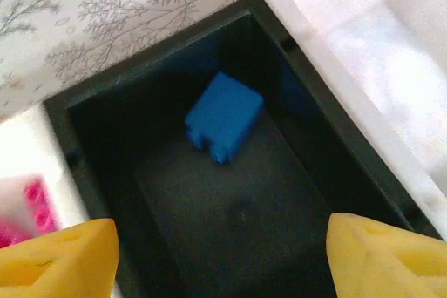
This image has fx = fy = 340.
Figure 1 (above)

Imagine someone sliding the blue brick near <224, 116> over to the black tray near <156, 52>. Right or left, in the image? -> left
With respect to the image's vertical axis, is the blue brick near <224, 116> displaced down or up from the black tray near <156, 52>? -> down
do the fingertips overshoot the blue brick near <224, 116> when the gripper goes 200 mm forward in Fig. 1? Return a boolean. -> true
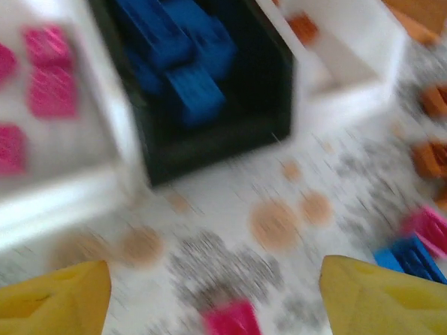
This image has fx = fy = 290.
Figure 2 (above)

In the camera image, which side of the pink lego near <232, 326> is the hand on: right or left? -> left
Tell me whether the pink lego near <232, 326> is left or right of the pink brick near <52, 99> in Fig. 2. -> right
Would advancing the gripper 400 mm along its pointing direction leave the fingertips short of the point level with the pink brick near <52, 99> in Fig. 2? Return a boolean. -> false
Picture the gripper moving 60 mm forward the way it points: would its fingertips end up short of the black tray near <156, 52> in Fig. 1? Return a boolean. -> true
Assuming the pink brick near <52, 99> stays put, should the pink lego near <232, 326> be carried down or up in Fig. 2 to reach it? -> up
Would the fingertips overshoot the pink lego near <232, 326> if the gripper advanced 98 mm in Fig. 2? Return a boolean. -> true
